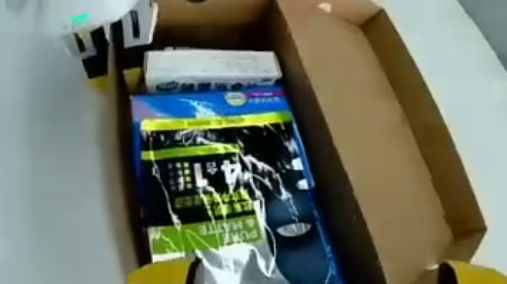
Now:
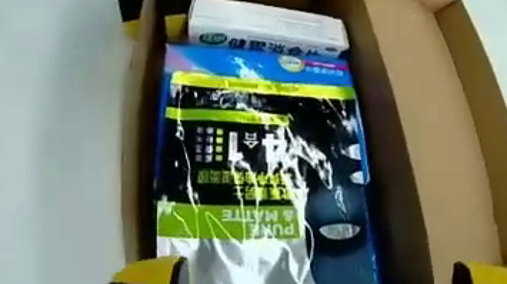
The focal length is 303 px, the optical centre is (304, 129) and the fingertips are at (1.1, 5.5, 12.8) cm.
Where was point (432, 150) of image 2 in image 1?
[364, 153]
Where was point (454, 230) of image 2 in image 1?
[398, 219]
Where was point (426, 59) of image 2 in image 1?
[353, 73]
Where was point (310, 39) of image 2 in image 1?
[248, 74]
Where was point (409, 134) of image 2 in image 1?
[339, 144]
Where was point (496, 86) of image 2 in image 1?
[424, 85]
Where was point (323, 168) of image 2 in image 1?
[273, 180]
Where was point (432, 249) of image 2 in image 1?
[372, 234]
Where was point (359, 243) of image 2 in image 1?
[312, 237]
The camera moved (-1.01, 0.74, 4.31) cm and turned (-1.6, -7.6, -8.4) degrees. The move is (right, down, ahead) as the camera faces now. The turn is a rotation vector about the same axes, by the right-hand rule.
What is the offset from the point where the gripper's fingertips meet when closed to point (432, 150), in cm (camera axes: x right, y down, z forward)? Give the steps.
Match in image 1: (364, 153)
Lens distortion: too large to triangulate
Depth by eye ≈ 19.7 cm
Right of the camera ≈ 8.9 cm
Down from the camera ≈ 1.5 cm
From the fingertips = (right, down, depth) - fingertips = (8.9, 1.5, 19.7) - (1.1, 5.5, 12.8) = (7.8, -4.0, 6.9) cm
Between the fingers? no
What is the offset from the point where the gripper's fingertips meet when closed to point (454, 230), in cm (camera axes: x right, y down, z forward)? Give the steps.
Match in image 1: (398, 219)
Lens distortion: too large to triangulate
Depth by eye ≈ 18.2 cm
Right of the camera ≈ 10.4 cm
Down from the camera ≈ 7.0 cm
From the fingertips = (right, down, depth) - fingertips = (10.4, 7.0, 18.2) - (1.1, 5.5, 12.8) = (9.3, 1.5, 5.4) cm
Between the fingers? no
